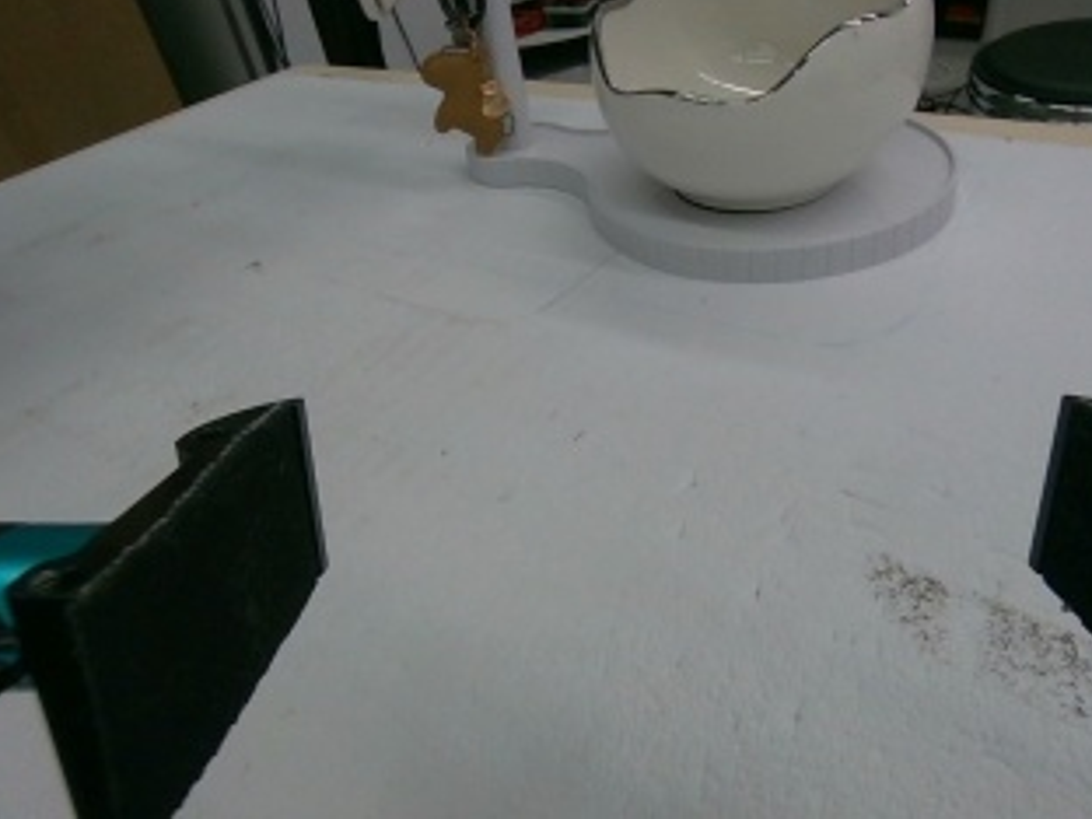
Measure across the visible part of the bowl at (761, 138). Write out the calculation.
Physical size ≈ 12.2 cm
Opposite edges: (600, 94), (918, 94)
Size in the image = 918 - 600 = 318 px
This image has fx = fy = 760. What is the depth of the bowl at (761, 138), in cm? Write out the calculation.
Distance from the camera = focal length × physical size / size in the image = 760 × 12.2 / 318 = 29.2 cm
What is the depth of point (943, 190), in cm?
31.7
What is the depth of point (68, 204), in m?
0.48
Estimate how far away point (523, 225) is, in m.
0.37
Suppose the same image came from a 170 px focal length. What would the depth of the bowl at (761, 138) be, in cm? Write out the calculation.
Distance from the camera = focal length × physical size / size in the image = 170 × 12.2 / 318 = 6.5 cm
